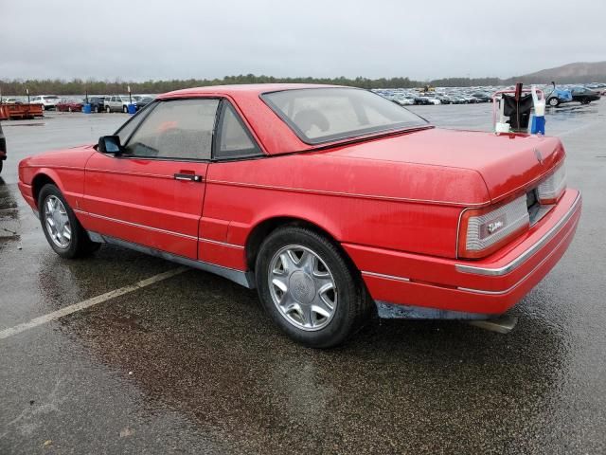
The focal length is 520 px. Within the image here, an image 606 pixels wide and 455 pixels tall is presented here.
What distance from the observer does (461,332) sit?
3338 mm

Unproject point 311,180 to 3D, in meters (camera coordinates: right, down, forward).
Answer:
(0.04, -0.26, 2.89)

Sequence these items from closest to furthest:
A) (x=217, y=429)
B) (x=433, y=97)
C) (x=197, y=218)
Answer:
1. (x=217, y=429)
2. (x=197, y=218)
3. (x=433, y=97)

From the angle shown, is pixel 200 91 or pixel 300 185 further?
pixel 200 91

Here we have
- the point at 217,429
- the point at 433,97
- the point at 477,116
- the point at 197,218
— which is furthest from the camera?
the point at 433,97

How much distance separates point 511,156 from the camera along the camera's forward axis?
2.77 m

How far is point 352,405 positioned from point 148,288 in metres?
2.24

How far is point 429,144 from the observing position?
10.3ft

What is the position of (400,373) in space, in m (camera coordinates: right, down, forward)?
(0.54, 0.81, 2.89)

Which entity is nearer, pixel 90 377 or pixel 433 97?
pixel 90 377

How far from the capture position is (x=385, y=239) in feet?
8.72

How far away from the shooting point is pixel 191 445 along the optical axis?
234 cm

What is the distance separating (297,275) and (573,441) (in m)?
1.61

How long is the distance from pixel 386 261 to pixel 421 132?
1411 millimetres

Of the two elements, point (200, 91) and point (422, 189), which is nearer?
point (422, 189)

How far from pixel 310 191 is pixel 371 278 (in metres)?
0.59

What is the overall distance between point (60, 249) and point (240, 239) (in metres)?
2.58

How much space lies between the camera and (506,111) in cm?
1101

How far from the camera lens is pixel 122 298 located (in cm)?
404

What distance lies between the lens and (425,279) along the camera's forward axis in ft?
8.46

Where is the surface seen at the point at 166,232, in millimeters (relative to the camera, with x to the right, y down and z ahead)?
(-991, 38, 3777)

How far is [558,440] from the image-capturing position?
2.29 metres

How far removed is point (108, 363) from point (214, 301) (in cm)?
101
